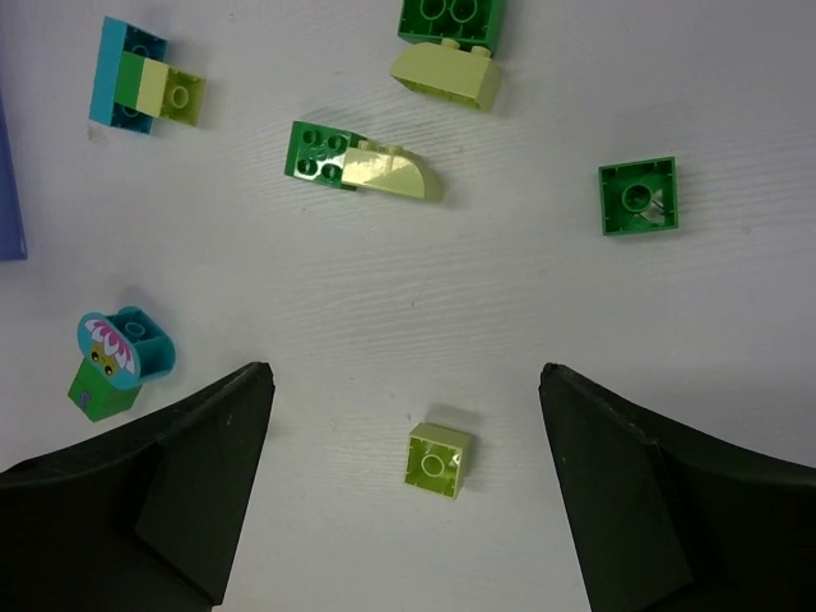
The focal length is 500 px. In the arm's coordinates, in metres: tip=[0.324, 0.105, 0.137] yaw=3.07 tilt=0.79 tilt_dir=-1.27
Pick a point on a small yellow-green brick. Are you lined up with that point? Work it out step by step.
Small yellow-green brick: pixel (440, 460)
Spot straight below the gripper: (494, 311)
Offset right in the picture ≈ -0.025 m
Offset up in the picture ≈ -0.082 m
Picture right, in the arm's axes = (cos(yaw), sin(yaw)) = (cos(3.07), sin(3.07)) = (-0.997, 0.072)
Picture up, in the arm's axes = (-sin(yaw), cos(yaw)) = (-0.072, -0.997)
Move = offset right × picture right + offset up × picture up = -0.025 × (-0.997, 0.072) + (-0.082) × (-0.072, -0.997) = (0.031, 0.080) m
Target = tip + move = (0.324, 0.105) + (0.031, 0.080) = (0.355, 0.185) m
Distance to move = √(0.031² + 0.080²) = 0.086 m
Lined up (within 0.02 m)? 0.086 ≥ 0.02, so no
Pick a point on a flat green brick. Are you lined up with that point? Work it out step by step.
Flat green brick: pixel (638, 196)
Spot straight below the gripper: (494, 311)
Offset right in the picture ≈ 0.068 m
Offset up in the picture ≈ 0.057 m
Picture right, in the arm's axes = (cos(yaw), sin(yaw)) = (cos(3.07), sin(3.07)) = (-0.997, 0.072)
Picture up, in the arm's axes = (-sin(yaw), cos(yaw)) = (-0.072, -0.997)
Move = offset right × picture right + offset up × picture up = 0.068 × (-0.997, 0.072) + 0.057 × (-0.072, -0.997) = (-0.072, -0.052) m
Target = tip + move = (0.324, 0.105) + (-0.072, -0.052) = (0.252, 0.053) m
Distance to move = √((-0.072)² + (-0.052)²) = 0.089 m
Lined up (within 0.02 m)? 0.089 ≥ 0.02, so no
